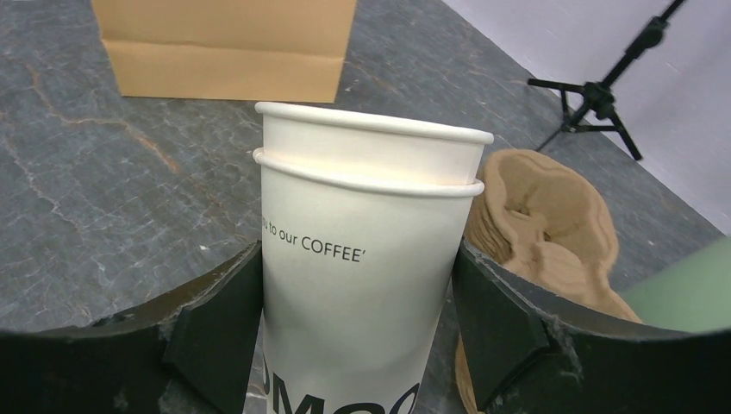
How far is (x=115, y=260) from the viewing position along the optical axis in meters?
0.256

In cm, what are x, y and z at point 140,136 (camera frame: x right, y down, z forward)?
(-19.7, -6.3, 32.6)

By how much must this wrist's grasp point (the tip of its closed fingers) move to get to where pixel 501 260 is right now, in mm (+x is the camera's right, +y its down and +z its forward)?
(94, 19, 101)

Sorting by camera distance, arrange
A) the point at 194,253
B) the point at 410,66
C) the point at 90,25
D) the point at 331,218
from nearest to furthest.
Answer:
1. the point at 331,218
2. the point at 194,253
3. the point at 90,25
4. the point at 410,66

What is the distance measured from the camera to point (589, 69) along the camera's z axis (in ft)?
1.771

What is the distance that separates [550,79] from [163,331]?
65.2 centimetres

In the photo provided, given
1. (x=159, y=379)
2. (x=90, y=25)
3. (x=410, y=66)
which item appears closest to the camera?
(x=159, y=379)

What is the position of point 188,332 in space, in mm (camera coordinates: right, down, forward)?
(-38, 27, 80)

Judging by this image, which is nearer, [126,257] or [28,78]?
[126,257]

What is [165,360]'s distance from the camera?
7.1cm

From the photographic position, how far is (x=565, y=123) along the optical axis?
48.5 cm

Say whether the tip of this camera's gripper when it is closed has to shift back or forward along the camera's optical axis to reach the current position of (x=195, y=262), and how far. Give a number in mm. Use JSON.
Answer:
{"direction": "forward", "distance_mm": 119}

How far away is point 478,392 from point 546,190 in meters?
0.243

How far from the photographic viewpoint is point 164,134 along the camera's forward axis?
33.3cm

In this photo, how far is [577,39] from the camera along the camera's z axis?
542 millimetres

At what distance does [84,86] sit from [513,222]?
409 mm

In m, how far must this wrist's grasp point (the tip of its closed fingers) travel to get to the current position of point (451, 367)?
0.167

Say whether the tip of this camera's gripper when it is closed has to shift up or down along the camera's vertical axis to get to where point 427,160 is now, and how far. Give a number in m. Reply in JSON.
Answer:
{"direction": "up", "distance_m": 0.030}

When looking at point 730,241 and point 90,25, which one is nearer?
point 730,241

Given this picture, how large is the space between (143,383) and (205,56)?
34.1 centimetres

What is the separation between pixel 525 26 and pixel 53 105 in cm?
63.3

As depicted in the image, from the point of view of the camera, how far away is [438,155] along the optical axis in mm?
103

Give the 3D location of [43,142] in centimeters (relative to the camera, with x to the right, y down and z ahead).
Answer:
(-25.9, -5.3, 29.9)

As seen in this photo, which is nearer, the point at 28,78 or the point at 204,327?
the point at 204,327

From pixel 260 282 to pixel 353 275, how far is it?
0.138 feet

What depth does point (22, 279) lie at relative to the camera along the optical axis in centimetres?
23.5

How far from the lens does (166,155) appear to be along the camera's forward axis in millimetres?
320
